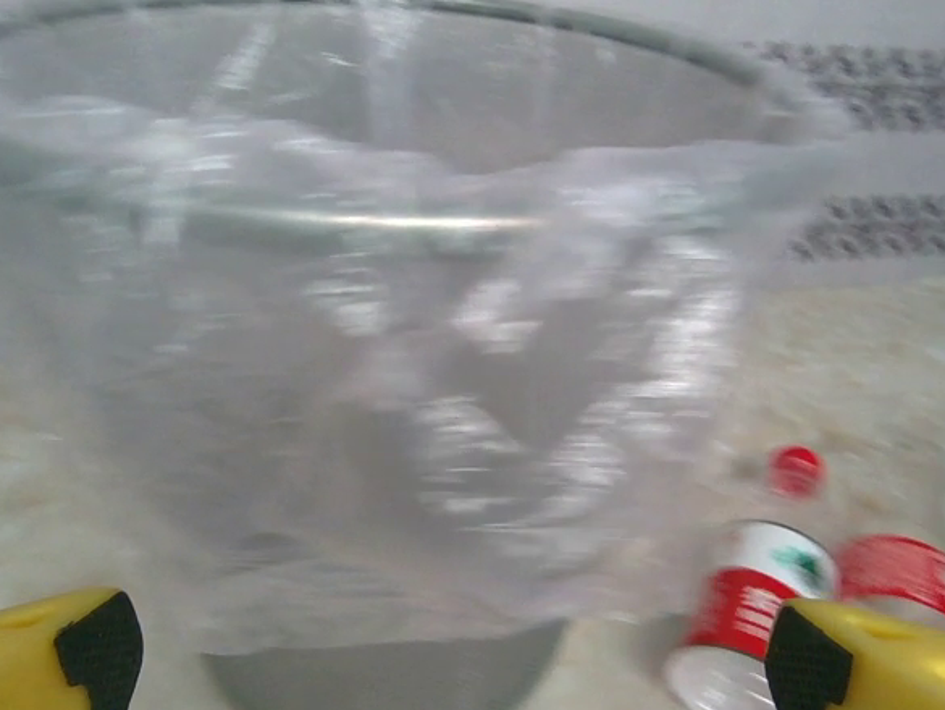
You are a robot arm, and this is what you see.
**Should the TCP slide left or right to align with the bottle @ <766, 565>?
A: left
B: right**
B

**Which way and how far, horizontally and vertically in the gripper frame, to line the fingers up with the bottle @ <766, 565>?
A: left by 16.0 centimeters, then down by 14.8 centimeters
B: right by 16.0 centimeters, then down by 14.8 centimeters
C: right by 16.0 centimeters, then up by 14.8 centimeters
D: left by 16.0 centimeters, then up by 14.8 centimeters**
B

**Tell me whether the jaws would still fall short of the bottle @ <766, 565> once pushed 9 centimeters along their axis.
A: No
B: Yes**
B

